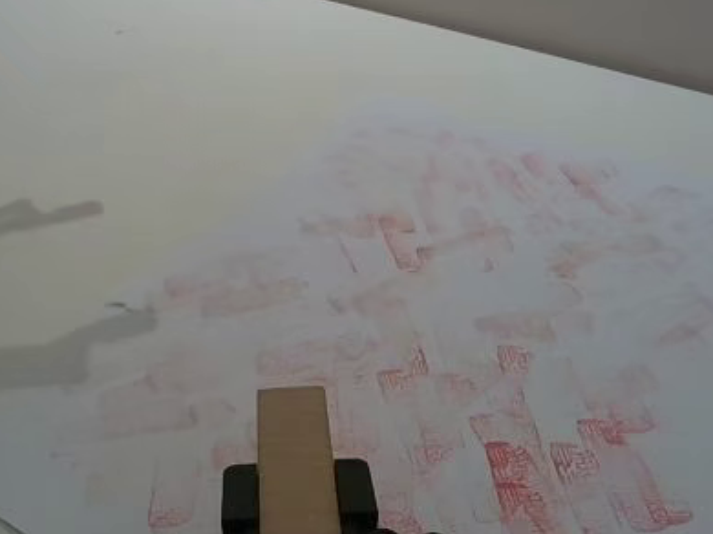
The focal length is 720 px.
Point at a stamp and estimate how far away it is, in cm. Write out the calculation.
Pixel: (297, 483)
Edges: (259, 499), (338, 497)
Size in the image = √((338 − 259)² + (499 − 497)²) = 79 px
Real size ≈ 1.8 cm
Distance = focal length × real size / size in the image = 720 × 1.8 / 79 = 16.4 cm
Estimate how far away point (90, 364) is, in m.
0.24
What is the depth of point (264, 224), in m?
0.30
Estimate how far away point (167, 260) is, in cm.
28.4
